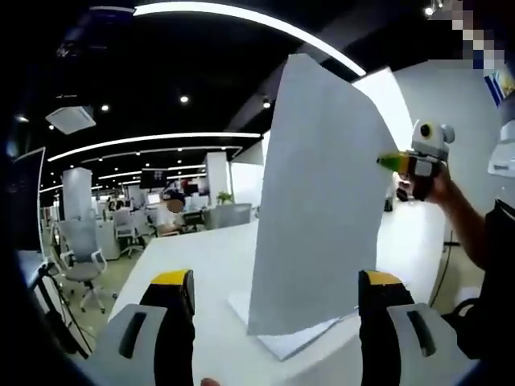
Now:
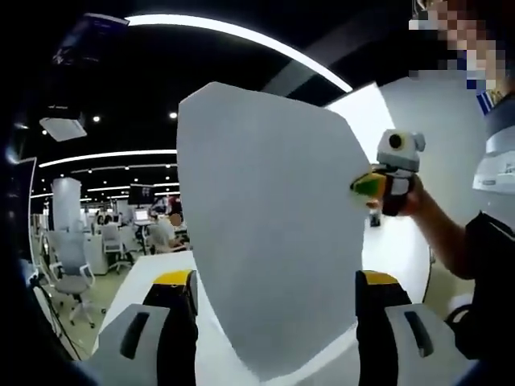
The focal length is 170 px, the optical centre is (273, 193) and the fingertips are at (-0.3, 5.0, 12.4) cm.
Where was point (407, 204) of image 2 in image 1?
[434, 190]
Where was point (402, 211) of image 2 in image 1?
[430, 196]
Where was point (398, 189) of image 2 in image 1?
[421, 170]
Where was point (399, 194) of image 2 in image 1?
[422, 175]
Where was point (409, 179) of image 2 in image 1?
[434, 164]
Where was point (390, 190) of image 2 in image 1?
[414, 170]
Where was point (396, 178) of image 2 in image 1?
[419, 159]
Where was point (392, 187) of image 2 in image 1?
[415, 168]
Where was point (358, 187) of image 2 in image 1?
[384, 162]
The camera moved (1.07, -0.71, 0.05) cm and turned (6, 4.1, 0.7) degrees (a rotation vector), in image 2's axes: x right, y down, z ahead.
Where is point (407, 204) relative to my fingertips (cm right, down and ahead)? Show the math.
In image 1: (434, 190)
Lens distortion: too large to triangulate
Estimated depth ≈ 23.1 cm
Right of the camera ≈ 23.7 cm
Down from the camera ≈ 1.9 cm
From the fingertips = (right, down, depth) − fingertips = (23.7, 1.9, 23.1) − (-0.3, 5.0, 12.4) = (24.0, -3.1, 10.7) cm
Between the fingers? no
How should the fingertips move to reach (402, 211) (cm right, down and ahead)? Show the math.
In image 1: (430, 196)
Lens distortion: too large to triangulate
Estimated depth ≈ 24.1 cm
Right of the camera ≈ 23.3 cm
Down from the camera ≈ 3.2 cm
From the fingertips = (right, down, depth) − fingertips = (23.3, 3.2, 24.1) − (-0.3, 5.0, 12.4) = (23.6, -1.8, 11.7) cm
Between the fingers? no
